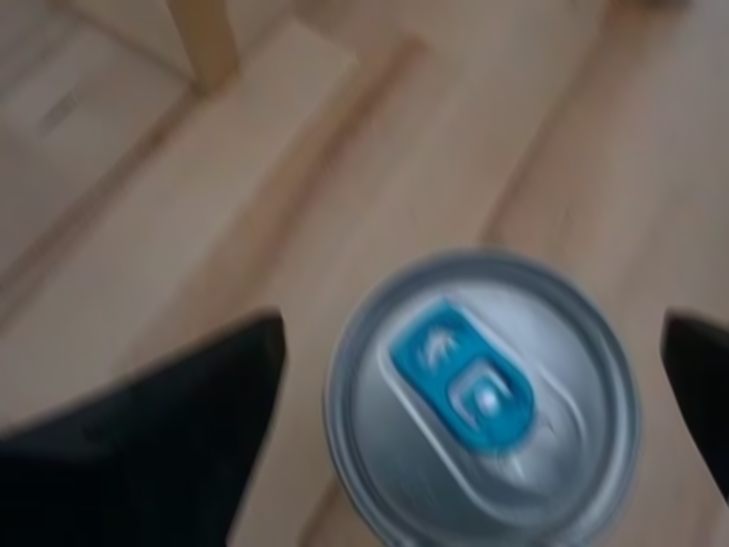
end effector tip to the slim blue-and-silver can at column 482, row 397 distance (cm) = 2
